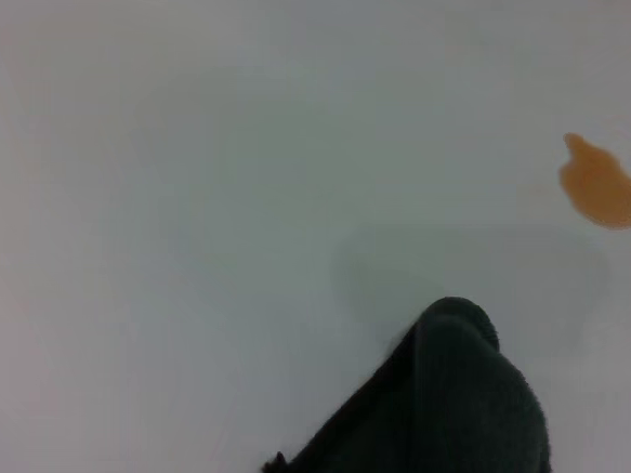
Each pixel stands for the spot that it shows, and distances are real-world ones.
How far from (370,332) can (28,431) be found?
11.4cm

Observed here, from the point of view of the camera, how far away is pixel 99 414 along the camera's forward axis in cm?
20.5

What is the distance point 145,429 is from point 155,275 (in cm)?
5.7

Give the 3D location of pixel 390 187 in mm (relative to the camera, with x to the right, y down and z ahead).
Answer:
(31, -20, 273)

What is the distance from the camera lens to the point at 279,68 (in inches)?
12.34

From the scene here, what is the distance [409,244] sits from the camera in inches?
10.05

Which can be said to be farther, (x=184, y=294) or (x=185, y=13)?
(x=185, y=13)

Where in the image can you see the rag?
[447,420]

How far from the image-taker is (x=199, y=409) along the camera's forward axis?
0.684 ft

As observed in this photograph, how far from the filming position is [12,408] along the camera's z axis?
20.5 cm

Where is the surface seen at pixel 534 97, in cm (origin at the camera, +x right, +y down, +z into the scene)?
(10.3, -6.5, 31.5)

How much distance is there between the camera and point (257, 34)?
32.8 centimetres

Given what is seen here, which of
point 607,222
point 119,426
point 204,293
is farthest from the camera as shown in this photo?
point 607,222

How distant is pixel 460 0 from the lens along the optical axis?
0.36 m

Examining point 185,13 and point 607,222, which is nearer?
point 607,222

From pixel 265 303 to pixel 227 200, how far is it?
5.0cm

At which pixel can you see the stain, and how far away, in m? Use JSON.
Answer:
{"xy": [604, 187], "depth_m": 0.282}

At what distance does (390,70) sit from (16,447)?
226 millimetres

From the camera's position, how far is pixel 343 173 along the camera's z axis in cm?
27.5
